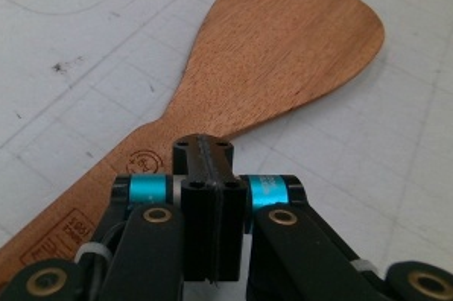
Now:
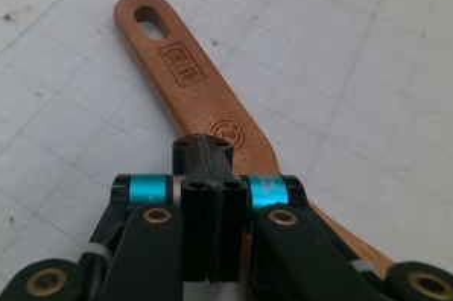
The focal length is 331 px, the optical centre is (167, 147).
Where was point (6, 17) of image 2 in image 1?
[57, 67]
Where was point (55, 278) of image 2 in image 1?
on the gripper
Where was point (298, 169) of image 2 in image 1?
[370, 257]
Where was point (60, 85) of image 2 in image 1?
[110, 145]
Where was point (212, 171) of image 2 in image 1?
on the gripper
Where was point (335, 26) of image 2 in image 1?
[395, 95]
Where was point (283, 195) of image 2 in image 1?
on the gripper
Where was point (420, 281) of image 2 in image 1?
on the gripper
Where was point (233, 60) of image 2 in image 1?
[292, 127]
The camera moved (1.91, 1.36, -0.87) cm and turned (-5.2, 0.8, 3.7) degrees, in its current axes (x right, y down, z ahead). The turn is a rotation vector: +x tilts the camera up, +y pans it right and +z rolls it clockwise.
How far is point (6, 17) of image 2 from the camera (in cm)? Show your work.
Same point in image 1: (57, 67)
Lens distortion: small
Corrected for the turn = (57, 67) rotated by (5.2, -0.8, -3.7) degrees = (43, 42)
Disparity in x = 43 − 6 = 37 px
Pixels from centre = 43 − 167 = -124 px
Depth = (focal length × move right − pixels from centre × move ahead) / disparity = (331 × 1.91 − (-124) × (-0.87)) / 37 = (632.21 − 107.88) / 37 = 524.33 / 37 = 14.2 cm
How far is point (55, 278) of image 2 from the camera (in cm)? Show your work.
Same point in image 1: it moves with the camera, so can't triangulate
Depth by eye ≈ 5.5 cm
